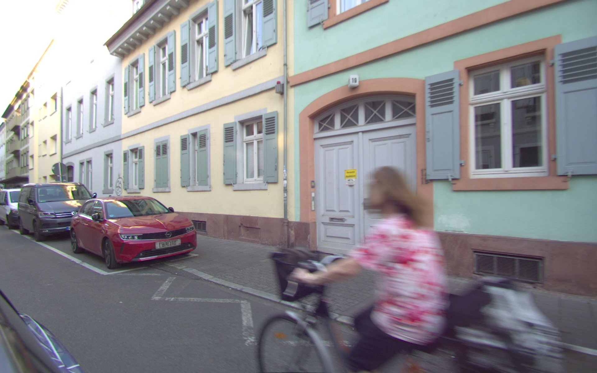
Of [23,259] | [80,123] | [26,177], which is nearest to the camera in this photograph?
[23,259]

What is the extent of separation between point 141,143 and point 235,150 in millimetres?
6635

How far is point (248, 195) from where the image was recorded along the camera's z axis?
858 cm

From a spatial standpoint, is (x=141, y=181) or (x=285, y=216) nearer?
(x=285, y=216)

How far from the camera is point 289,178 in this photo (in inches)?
298

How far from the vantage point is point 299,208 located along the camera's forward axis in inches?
290

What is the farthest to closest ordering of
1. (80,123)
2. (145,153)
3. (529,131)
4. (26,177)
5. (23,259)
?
1. (26,177)
2. (80,123)
3. (145,153)
4. (529,131)
5. (23,259)

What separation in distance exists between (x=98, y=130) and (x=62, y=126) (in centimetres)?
777

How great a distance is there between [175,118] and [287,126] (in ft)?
18.9

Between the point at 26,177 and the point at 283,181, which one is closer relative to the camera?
the point at 283,181

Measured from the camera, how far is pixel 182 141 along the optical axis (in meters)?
10.9

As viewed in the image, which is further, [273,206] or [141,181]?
[141,181]

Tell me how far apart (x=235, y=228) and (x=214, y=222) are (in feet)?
3.57

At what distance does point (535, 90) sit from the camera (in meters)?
4.54

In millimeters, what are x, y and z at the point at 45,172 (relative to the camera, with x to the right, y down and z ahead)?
(-20696, -1084, 25841)

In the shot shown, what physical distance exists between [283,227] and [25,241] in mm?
9689

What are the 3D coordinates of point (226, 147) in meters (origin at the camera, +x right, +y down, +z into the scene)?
(-1.99, -1.09, 9.18)

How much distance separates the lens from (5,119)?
145 ft

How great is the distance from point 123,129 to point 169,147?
4.91 m

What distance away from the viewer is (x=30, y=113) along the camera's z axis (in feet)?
96.7

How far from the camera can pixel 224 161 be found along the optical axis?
9225 millimetres

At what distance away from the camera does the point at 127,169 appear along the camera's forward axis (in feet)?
46.9

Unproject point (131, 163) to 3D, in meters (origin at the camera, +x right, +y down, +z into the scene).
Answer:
(-7.51, -0.97, 14.38)
